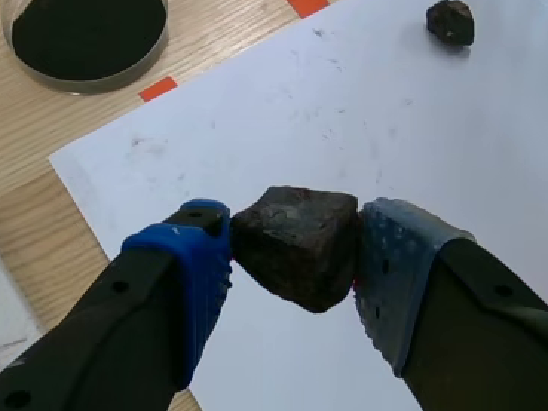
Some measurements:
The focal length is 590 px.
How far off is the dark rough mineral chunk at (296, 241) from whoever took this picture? 13.4 centimetres
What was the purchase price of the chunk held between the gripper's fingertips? The photo cannot reveal its price.
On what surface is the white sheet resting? The white sheet is resting on a surface with a light wood-grain appearance.
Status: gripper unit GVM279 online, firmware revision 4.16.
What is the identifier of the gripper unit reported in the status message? The reported gripper unit identifier is GVM279.
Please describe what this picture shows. A gripper with one blue fingertip and one grey-blue fingertip holds a dark, rough chunk above a white sheet, with a smaller dark chunk and a round dish of dark material nearby.
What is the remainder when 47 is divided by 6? The remainder is 5.
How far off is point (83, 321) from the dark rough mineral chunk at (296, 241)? 5.6 centimetres
